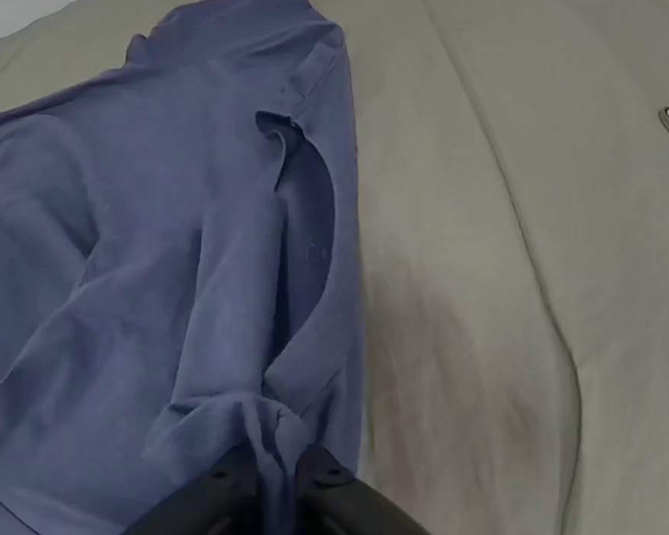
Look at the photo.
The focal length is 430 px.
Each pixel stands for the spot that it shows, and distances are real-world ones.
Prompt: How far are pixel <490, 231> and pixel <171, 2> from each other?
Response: 56.5 centimetres

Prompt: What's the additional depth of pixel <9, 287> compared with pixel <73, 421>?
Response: 6.0 centimetres

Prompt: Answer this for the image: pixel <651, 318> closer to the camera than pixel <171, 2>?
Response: Yes

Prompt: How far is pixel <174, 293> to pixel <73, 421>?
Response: 8.2 centimetres

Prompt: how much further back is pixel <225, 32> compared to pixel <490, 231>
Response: 15.1 centimetres

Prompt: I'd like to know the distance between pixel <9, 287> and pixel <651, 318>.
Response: 37.5 centimetres

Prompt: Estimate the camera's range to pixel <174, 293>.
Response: 20.5 centimetres

